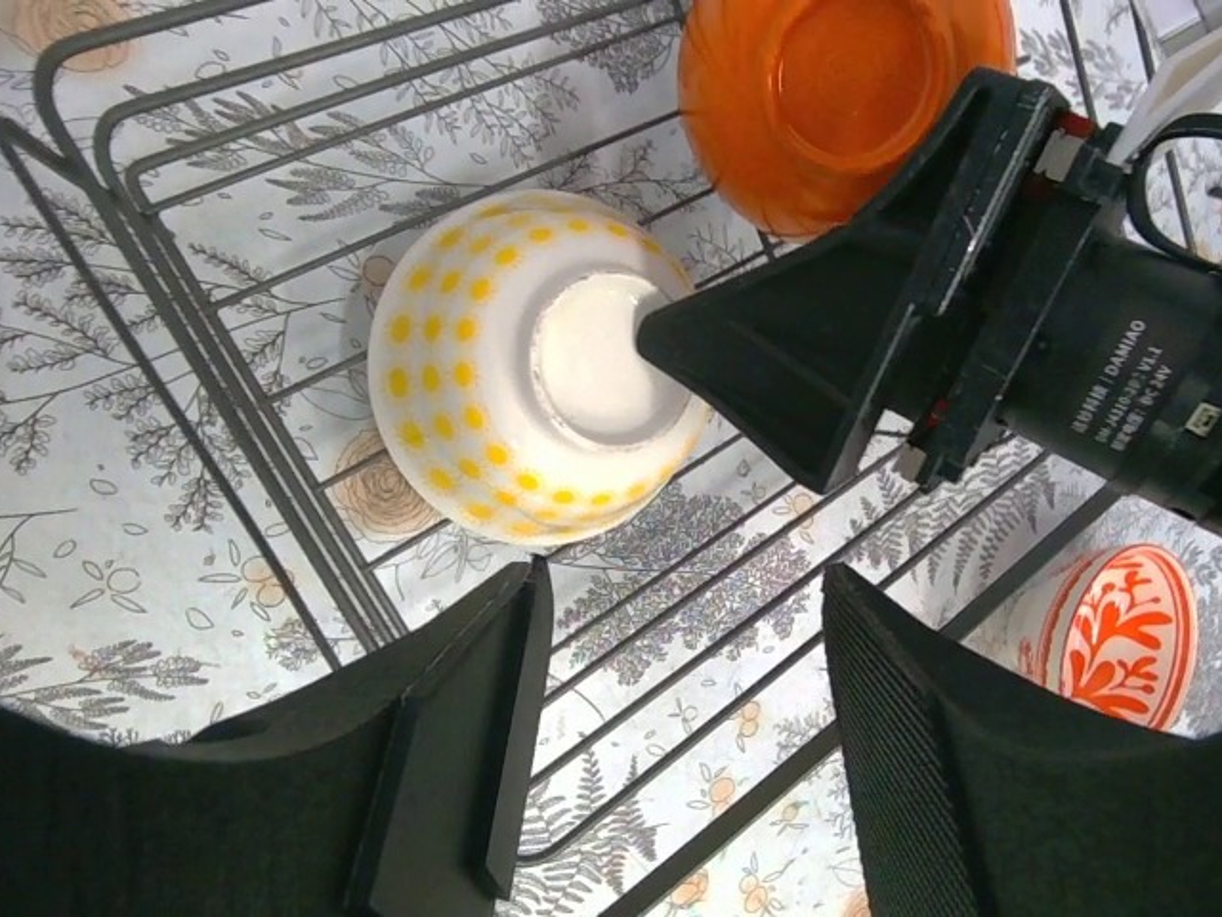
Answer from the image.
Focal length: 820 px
Width of the cream dotted bowl at (539,430) please. Use cm. Number only.
Answer:
8
Estimate the real-world distance between the orange bowl at (816,77) and the cream dotted bowl at (539,430). Use cm. Number only.
Answer:
13
Report the depth value at the red-patterned bowl at (1102,616). Use cm. Number only.
Answer:
46
